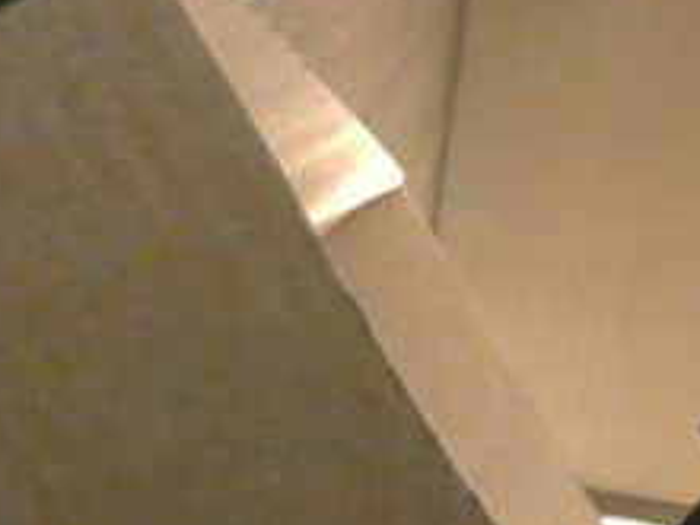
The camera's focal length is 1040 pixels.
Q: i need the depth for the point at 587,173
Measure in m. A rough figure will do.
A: It's roughly 0.91 metres from the lens.
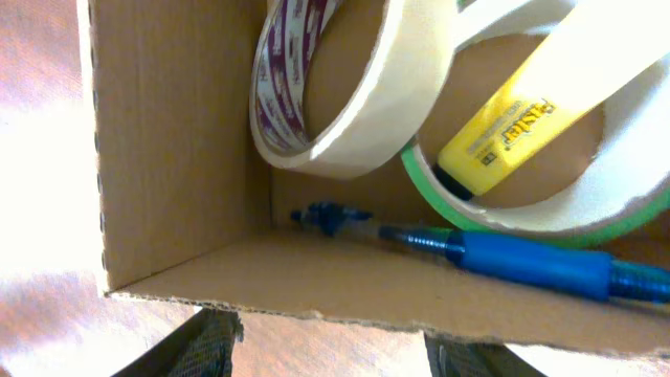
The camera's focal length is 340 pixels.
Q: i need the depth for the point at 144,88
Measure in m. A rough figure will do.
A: It's roughly 0.10 metres from the lens.
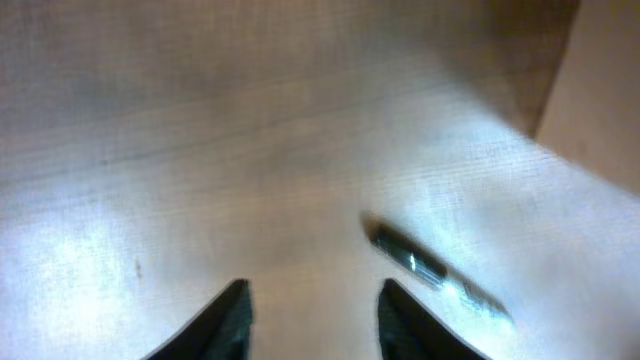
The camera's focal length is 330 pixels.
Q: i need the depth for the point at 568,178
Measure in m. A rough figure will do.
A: It's roughly 0.16 metres from the lens.
